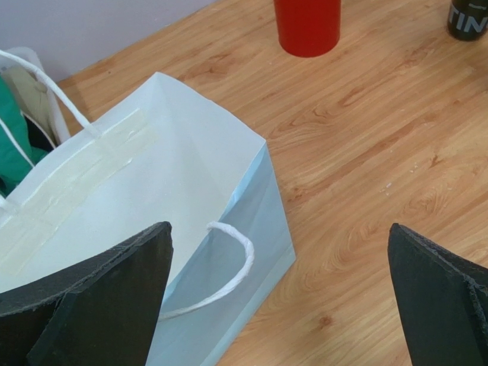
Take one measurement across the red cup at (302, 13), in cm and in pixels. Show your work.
True size ≈ 9.9 cm
Edge pixels: (275, 13), (340, 13)
Size in pixels = 340 - 275 = 65 px
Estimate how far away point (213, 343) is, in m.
0.382
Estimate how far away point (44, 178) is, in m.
0.270
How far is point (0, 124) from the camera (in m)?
0.433
